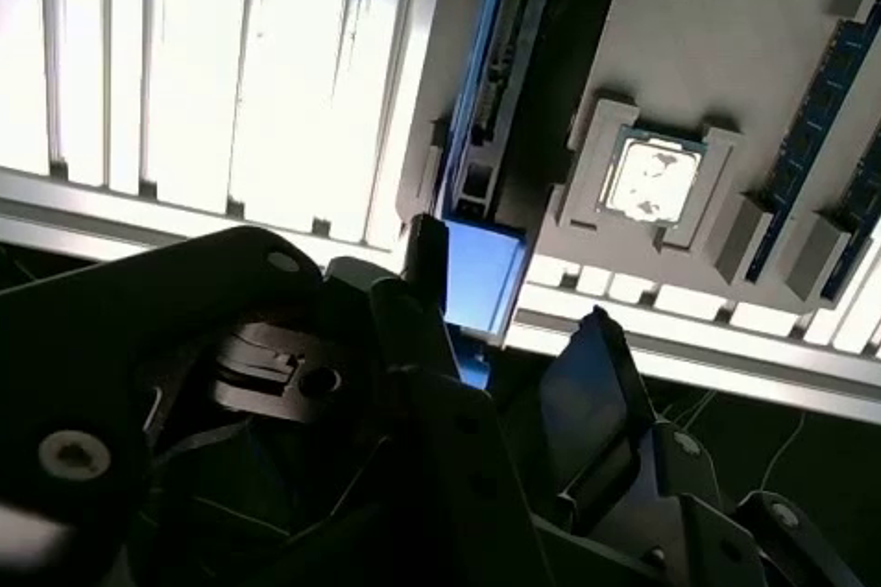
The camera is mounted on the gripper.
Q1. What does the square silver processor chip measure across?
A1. 0.035 metres

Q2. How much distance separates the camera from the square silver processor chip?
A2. 0.304 metres

